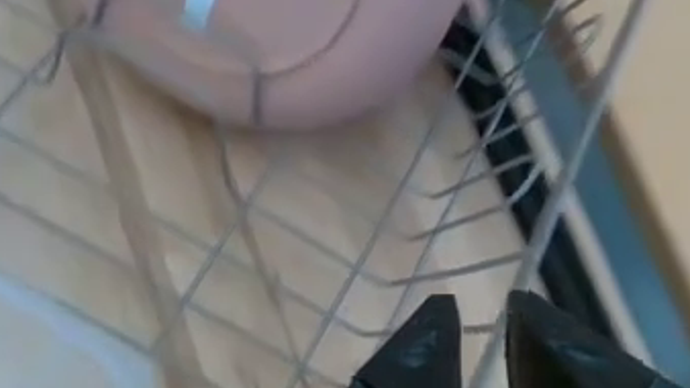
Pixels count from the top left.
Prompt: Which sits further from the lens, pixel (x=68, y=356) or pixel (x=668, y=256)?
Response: pixel (x=668, y=256)

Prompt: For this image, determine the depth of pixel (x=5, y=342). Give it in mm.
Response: 309

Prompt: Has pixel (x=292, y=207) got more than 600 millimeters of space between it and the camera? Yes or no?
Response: no

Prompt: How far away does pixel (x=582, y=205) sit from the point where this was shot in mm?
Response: 390

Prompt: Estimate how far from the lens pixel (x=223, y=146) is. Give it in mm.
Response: 359

